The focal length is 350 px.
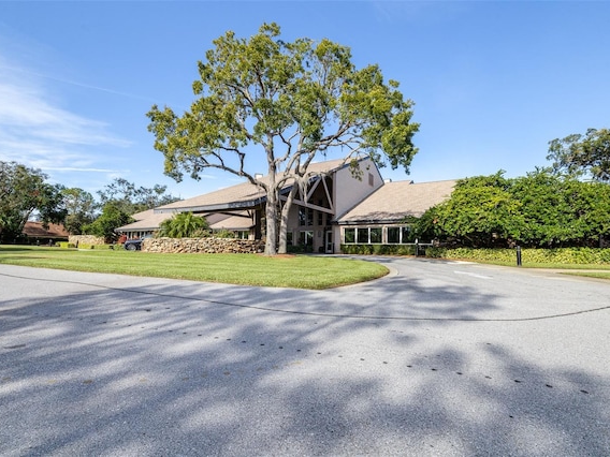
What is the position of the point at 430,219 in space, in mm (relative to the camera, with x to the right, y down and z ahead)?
(8505, -622, 23574)

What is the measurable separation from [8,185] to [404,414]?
58344 mm

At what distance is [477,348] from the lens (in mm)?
4046

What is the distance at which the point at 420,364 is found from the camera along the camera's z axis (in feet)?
11.5

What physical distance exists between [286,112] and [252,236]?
61.3ft

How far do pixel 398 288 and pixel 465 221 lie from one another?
1422cm

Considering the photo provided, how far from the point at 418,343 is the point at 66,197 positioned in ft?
216

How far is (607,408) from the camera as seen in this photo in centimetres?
266

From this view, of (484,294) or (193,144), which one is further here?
(193,144)

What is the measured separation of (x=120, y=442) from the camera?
212 cm

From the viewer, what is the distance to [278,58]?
1756 cm

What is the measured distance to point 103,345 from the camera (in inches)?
154

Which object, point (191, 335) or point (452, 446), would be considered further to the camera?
point (191, 335)

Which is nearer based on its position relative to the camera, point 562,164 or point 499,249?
point 499,249

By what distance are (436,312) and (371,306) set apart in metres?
1.13

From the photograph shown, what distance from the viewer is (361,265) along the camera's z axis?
14.1 metres

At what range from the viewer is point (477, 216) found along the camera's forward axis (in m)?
20.5

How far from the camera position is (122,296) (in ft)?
22.6

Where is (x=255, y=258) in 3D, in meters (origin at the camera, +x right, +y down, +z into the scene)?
(-2.49, 1.47, 17.24)

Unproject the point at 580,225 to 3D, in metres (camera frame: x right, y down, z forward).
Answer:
(14.70, -0.14, 18.53)

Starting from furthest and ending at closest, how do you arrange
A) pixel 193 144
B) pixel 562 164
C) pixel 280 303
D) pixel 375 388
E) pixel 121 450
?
pixel 562 164 → pixel 193 144 → pixel 280 303 → pixel 375 388 → pixel 121 450

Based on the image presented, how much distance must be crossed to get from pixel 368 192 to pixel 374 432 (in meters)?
34.9

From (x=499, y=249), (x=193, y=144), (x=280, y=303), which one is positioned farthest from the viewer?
(x=499, y=249)
